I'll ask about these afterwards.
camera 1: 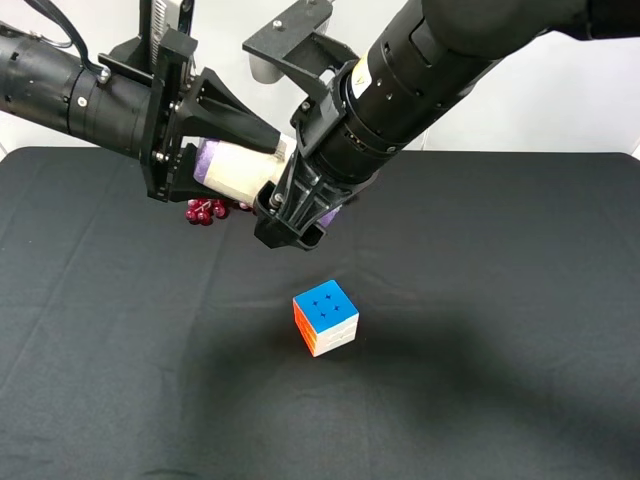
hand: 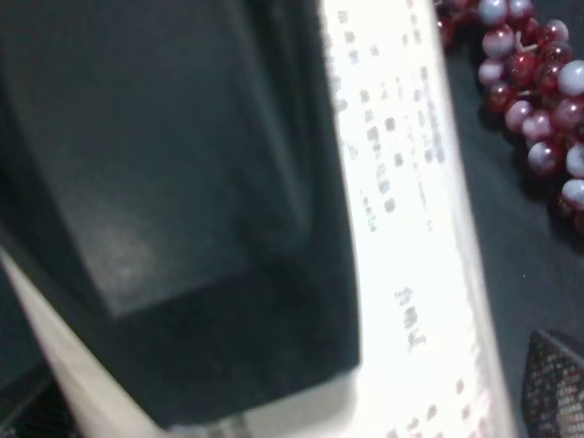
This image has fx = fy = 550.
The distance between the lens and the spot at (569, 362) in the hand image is 10.6cm.
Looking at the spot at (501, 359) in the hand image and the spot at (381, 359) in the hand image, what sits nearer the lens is the spot at (381, 359) in the hand image.
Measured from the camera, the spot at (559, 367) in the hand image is 10.8cm away.
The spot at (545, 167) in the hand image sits 32.2cm from the camera.
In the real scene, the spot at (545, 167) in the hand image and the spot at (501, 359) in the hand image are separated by 11.3cm, point to point.
